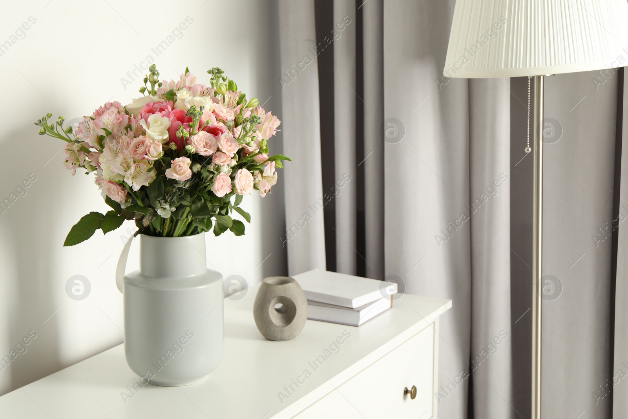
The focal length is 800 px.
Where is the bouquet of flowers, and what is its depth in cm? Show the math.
Location: (172, 157)
Edges: (71, 170), (285, 157)
Span in the image = √((285 - 71)² + (170 - 157)²) = 214 px
Physical span ≈ 30.7 cm
Distance = focal length × physical span / span in the image = 800 × 30.7 / 214 = 114.8 cm
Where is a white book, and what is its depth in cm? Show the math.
Location: (343, 288)
Edges: (293, 276), (395, 293)
Span in the image = √((395 - 293)² + (293 - 276)²) = 103 px
Physical span ≈ 19.2 cm
Distance = focal length × physical span / span in the image = 800 × 19.2 / 103 = 149.1 cm
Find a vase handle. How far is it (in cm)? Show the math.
Location: (122, 264)
Edges: (120, 293), (132, 234)
Span in the image = √((132 - 120)² + (293 - 234)²) = 60 px
Physical span ≈ 9.2 cm
Distance = focal length × physical span / span in the image = 800 × 9.2 / 60 = 122.7 cm
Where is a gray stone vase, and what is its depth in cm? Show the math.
Location: (280, 308)
Edges: (279, 276), (281, 340)
Span in the image = √((281 - 279)² + (340 - 276)²) = 64 px
Physical span ≈ 10.4 cm
Distance = focal length × physical span / span in the image = 800 × 10.4 / 64 = 130.0 cm
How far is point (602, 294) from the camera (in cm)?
150.8
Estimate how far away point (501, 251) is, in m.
1.590
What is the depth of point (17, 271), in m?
1.250
